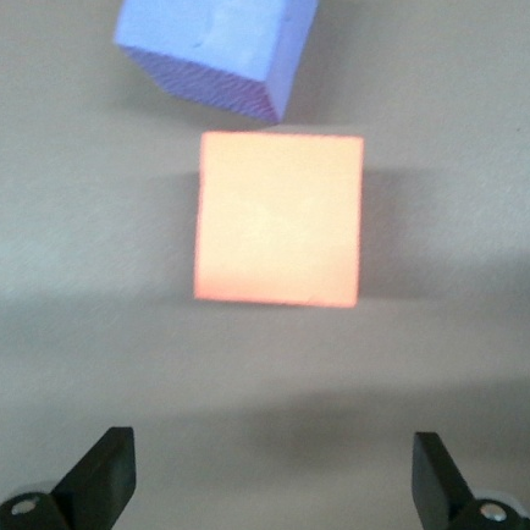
Treating the picture as a map oriented with south at the top, which is further south: the blue block near (220, 42) or the orange block near (280, 194)?
Answer: The blue block.
In a y-up frame laid over the photo, is the y component of the offset vector from the orange block near (280, 194) toward the blue block near (220, 42) negative or positive?
Answer: Positive.
